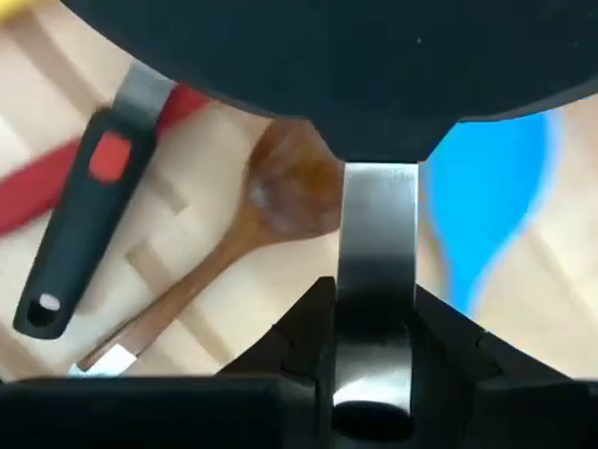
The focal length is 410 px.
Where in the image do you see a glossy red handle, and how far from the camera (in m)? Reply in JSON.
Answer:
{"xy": [18, 201], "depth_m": 0.200}

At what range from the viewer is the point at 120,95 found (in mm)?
177

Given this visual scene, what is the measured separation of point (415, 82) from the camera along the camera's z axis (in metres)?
0.072

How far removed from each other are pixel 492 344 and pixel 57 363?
238 millimetres

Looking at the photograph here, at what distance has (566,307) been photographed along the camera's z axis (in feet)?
0.688

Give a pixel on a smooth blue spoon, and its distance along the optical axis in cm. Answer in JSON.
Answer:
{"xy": [491, 201], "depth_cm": 18.4}

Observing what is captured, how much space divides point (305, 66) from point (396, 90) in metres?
0.017

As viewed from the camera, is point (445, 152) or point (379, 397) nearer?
point (379, 397)

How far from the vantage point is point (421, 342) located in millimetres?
76

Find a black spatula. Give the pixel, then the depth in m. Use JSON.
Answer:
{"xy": [366, 51], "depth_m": 0.070}

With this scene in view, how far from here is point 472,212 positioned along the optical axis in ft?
0.611

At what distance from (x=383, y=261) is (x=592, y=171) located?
0.586ft

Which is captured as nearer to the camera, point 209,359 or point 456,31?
point 456,31

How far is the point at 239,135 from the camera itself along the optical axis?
0.201m

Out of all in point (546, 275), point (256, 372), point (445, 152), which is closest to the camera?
point (256, 372)

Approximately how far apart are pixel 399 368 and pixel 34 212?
196 millimetres

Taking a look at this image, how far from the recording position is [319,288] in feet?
0.314

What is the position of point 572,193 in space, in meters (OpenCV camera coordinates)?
(0.142, -0.016, 0.198)

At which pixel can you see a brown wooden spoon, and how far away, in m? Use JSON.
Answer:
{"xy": [268, 212], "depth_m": 0.191}

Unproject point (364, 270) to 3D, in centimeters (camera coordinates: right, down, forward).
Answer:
(1.3, 0.9, 8.2)

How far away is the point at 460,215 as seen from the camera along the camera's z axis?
7.36 inches
